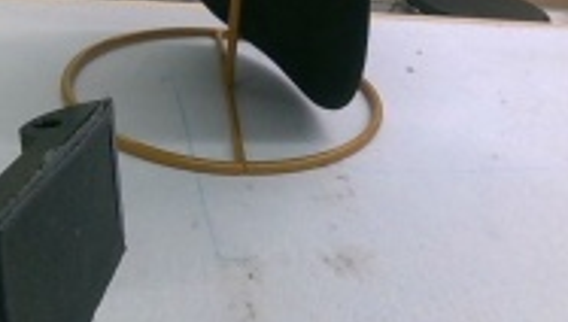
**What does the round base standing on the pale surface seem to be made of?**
Gold-coloured metal wire

**How far away does the point at (432,183) sit from the point where this was shot? Answer in a sentence.**
The point at (432,183) has a depth from the camera of 28.4 centimetres.

**Let me check the distance from the thin golden stand seen at (223,101) to the point at (362,107). Answer in a sentence.**
The straight-line distance between the thin golden stand seen at (223,101) and the point at (362,107) is 7.3 centimetres.

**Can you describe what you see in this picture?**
A thin golden stand with a circular base holds something black above a pale, smudged surface, with a dark gripper part at the left edge.

**What's the distance between the point at (457,25) and the point at (147,80)? Answer in a sentence.**
Measured in 3D, the distance from the point at (457,25) to the point at (147,80) is 25.5 centimetres.

**In this picture, how far from the camera is the thin golden stand seen at (223,101)? Answer in a sentence.**
Measured from the camera, the thin golden stand seen at (223,101) is 32.6 centimetres away.

